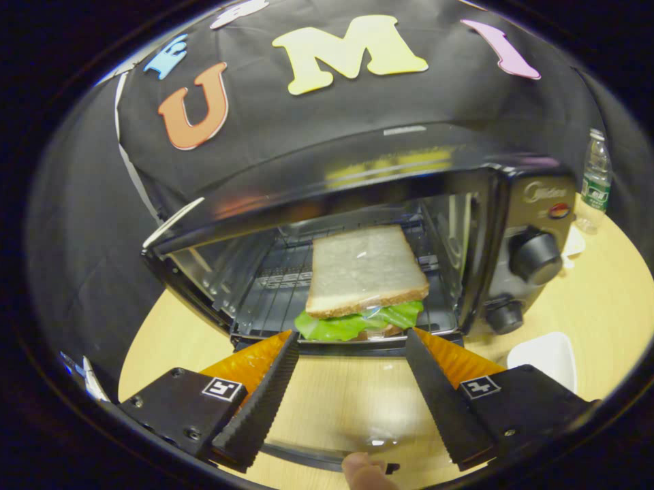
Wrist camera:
Query: The spot at (319, 307) is it farther from camera than the spot at (379, 120)? Write 1 for yes and 0 for no.
Result: 0
Query: Estimate the distance from the camera to the spot at (257, 282). No need to be exact.
Result: about 0.31 meters
Query: Measure the straight-line distance from the spot at (319, 307) to the spot at (257, 282). No need to be exact.
Result: about 0.13 meters
Query: How far away does the spot at (199, 194) sit from the point where this was shot? No need to be exact.
Result: about 0.65 meters
Query: If you stretched a string from the spot at (199, 194) straight to the spot at (210, 271), how long would it be? No need to be exact.
Result: about 0.56 meters
Query: Determine whether the spot at (210, 271) is located at a distance greater than 0.2 meters from the camera. Write 1 for yes and 0 for no.
Result: 1
Query: What depth does the camera see the spot at (506, 155) at? No need to be exact.
Result: about 0.08 meters
